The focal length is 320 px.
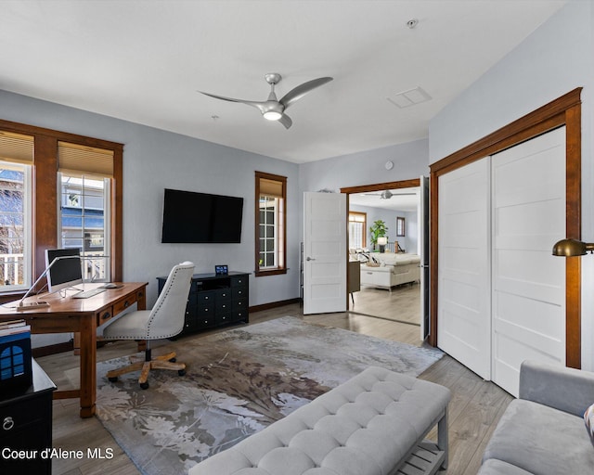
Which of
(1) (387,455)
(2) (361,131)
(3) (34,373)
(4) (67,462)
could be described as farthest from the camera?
(2) (361,131)

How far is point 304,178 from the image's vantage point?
635cm

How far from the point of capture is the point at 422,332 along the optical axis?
13.2ft

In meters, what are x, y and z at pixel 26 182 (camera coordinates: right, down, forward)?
(-2.89, -0.59, 3.45)

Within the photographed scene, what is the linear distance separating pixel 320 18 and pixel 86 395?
10.2 ft

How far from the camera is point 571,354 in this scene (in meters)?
1.99

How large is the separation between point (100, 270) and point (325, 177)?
3909 mm

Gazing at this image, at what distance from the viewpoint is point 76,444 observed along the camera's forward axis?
200cm

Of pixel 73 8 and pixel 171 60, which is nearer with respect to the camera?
pixel 73 8

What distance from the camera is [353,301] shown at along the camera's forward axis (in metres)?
6.27

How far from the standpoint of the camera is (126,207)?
4.12 metres

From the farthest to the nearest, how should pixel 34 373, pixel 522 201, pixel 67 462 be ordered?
1. pixel 522 201
2. pixel 67 462
3. pixel 34 373

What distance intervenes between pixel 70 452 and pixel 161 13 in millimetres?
2821

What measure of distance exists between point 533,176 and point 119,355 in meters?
4.23

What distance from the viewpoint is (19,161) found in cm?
335

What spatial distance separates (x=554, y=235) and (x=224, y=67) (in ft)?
9.40

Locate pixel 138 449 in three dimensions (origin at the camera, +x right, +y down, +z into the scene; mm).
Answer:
(-957, 1283, 1949)

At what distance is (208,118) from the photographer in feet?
13.2

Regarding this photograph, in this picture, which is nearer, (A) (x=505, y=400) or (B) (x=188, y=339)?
(A) (x=505, y=400)

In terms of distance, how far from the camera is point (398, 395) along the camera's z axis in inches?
66.7

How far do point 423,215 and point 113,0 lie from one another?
3596 mm

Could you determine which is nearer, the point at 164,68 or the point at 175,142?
the point at 164,68

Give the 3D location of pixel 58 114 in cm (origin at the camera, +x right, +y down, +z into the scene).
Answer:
(-266, -137, 360)
